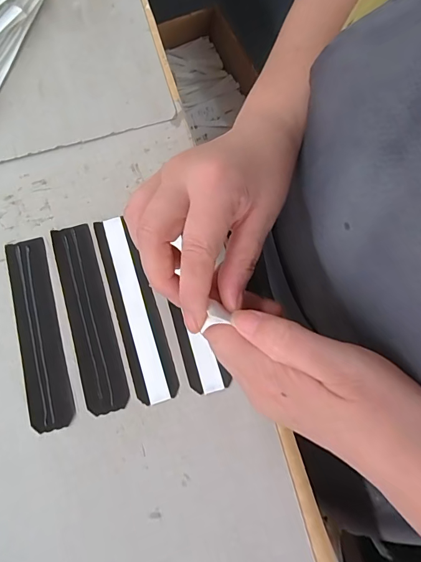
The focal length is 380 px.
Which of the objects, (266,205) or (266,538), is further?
(266,538)

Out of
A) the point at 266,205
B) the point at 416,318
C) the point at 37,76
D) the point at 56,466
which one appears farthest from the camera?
the point at 37,76

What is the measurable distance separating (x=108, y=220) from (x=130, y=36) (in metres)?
0.19

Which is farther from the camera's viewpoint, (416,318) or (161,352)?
(161,352)

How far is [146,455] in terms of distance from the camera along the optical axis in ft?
0.93

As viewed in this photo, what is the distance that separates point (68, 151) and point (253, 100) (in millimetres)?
160

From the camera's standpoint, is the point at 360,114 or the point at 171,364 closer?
the point at 360,114

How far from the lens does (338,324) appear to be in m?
0.27

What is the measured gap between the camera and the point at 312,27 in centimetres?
28.3

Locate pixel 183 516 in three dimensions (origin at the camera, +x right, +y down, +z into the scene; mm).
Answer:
(-24, 152, 284)

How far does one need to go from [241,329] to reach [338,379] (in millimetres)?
48

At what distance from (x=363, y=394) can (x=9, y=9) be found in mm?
401

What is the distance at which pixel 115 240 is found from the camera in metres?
0.30

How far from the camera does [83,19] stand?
31.6cm

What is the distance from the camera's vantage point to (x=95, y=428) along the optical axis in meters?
0.28

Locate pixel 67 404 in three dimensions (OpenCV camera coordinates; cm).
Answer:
(-10.7, 8.6, 27.8)

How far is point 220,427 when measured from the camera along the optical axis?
0.29 meters

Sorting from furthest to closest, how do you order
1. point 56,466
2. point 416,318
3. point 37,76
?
point 37,76, point 56,466, point 416,318

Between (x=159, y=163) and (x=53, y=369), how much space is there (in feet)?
0.60

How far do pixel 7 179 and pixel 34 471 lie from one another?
22.4 centimetres

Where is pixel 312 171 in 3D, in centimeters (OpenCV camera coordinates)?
(5.8, -6.8, 22.9)

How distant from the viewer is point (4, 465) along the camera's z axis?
10.56 inches

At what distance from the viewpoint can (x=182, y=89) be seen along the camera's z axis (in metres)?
0.92
